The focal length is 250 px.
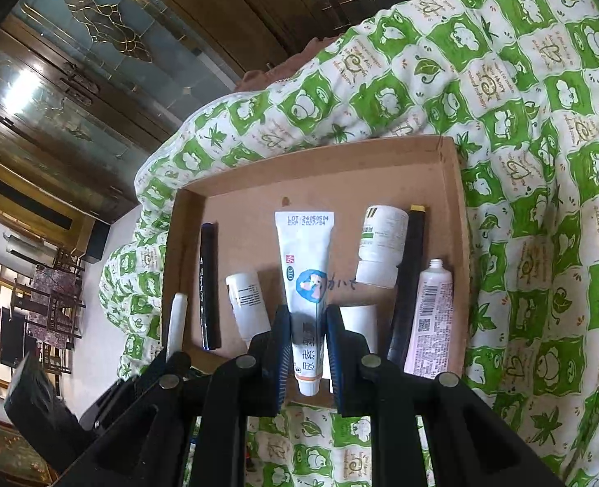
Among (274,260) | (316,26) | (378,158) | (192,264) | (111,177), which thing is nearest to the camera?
(378,158)

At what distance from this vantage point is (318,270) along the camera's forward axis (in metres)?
0.112

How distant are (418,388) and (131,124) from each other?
1.536m

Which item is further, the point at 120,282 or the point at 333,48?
the point at 120,282

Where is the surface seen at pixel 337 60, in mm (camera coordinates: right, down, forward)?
(28, -141, 156)

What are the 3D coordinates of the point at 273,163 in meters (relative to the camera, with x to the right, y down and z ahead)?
(-0.026, -0.079, 0.240)

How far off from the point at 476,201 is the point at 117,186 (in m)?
2.184

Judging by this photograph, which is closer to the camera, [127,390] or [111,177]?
[127,390]

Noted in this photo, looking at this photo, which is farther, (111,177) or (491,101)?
(111,177)

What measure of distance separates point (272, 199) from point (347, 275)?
0.383 ft

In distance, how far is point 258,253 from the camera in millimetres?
257

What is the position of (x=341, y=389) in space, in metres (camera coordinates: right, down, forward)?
(0.013, 0.045, 0.068)

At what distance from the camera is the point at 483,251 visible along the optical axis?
161mm

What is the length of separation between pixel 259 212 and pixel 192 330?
0.550 ft

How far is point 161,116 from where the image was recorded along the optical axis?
1.034 m

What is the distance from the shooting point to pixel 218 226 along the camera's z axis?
296mm

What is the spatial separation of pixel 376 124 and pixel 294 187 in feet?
0.353

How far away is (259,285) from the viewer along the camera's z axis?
0.225 meters

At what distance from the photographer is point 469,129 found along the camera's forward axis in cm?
15.7

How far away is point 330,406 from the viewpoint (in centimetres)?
15.8

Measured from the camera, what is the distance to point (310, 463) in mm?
176

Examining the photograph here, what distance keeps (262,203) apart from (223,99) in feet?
0.396

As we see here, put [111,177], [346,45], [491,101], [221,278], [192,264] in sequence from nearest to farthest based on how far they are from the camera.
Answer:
1. [491,101]
2. [346,45]
3. [221,278]
4. [192,264]
5. [111,177]
